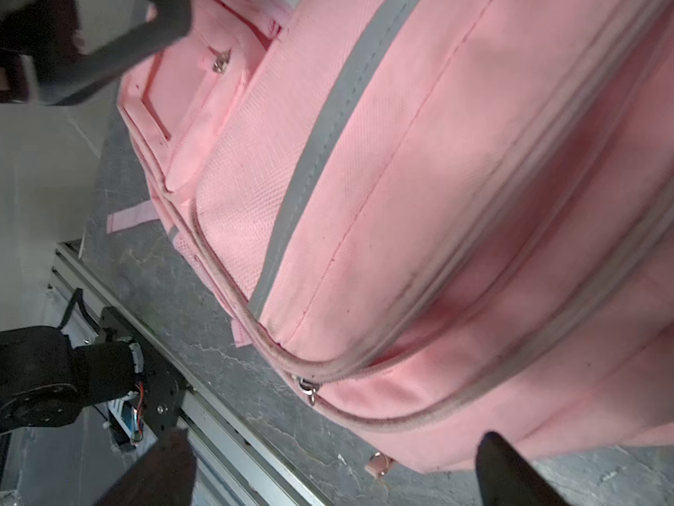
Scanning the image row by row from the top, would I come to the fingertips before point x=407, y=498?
Yes
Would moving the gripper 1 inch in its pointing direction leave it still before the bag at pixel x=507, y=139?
Yes
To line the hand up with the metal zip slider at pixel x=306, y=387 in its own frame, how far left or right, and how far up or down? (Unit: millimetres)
11 millimetres left; 44 millimetres down
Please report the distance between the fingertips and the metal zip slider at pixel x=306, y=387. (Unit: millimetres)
74 millimetres
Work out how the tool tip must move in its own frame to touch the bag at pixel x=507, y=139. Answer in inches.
2.1 inches right; 2.4 inches up; 1.9 inches forward
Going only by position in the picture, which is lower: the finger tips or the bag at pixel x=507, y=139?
The finger tips
